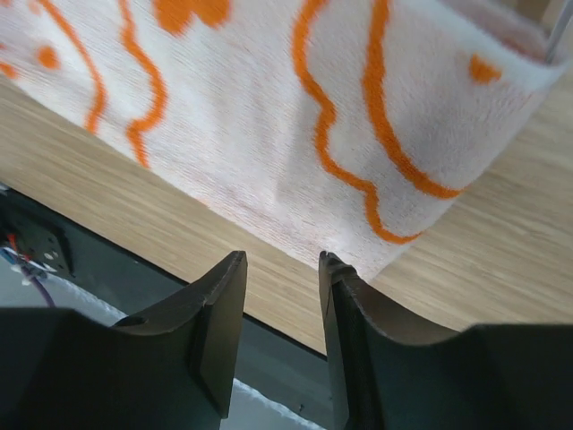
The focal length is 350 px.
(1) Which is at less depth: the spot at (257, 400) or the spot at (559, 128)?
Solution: the spot at (559, 128)
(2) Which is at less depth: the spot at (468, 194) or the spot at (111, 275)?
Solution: the spot at (468, 194)
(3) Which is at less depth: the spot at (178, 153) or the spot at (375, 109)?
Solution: the spot at (375, 109)
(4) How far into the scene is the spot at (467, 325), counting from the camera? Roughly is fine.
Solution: 190 mm
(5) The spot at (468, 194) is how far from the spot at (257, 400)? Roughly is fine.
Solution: 309 mm
